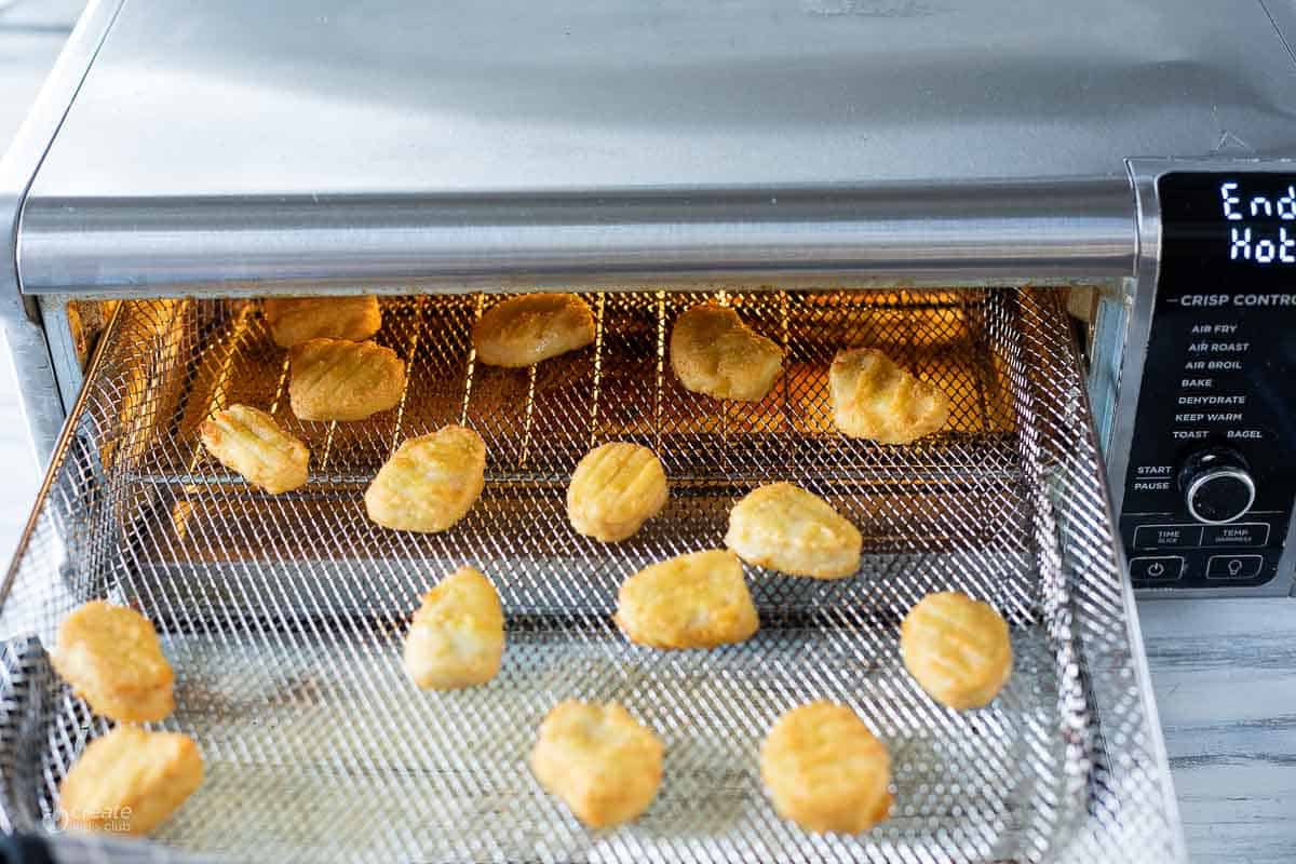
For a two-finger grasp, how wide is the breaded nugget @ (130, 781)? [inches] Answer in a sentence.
For the breaded nugget @ (130, 781), the width is 1.3 inches.
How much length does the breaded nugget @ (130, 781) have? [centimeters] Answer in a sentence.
Measured along its longest side, the breaded nugget @ (130, 781) is about 4.8 centimeters.
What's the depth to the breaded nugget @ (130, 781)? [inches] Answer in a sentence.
Along the camera's viewing axis, the breaded nugget @ (130, 781) is 25.0 inches out.
